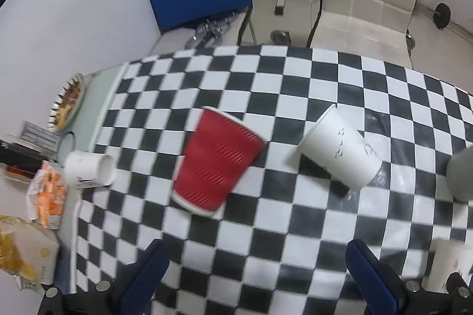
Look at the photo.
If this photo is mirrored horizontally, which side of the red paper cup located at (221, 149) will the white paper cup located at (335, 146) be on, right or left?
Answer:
left
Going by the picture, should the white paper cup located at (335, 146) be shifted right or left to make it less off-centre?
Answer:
left
